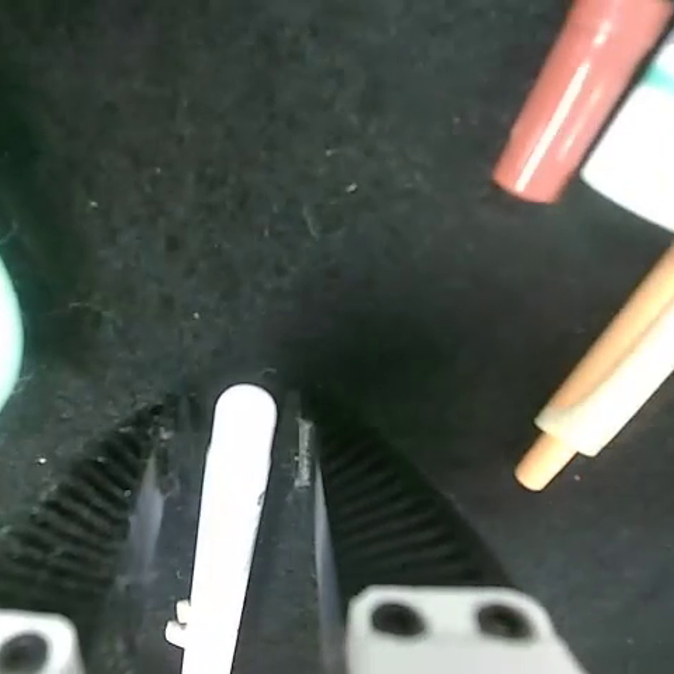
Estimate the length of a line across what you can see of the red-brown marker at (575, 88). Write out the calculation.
Real size ≈ 1.0 cm
Endpoints: (541, 69), (612, 110)
Size in pixels = √((612 − 541)² + (110 − 69)²) = 82 px
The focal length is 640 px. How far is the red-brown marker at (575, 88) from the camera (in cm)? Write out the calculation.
Distance from the camera = focal length × real size / size in pixels = 640 × 1.0 / 82 = 7.8 cm
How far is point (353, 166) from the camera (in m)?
0.096
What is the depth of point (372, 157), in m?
0.095
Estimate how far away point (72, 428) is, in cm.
13.1
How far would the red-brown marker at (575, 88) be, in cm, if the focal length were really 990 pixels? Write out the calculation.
Distance from the camera = focal length × real size / size in pixels = 990 × 1.0 / 82 = 12.1 cm
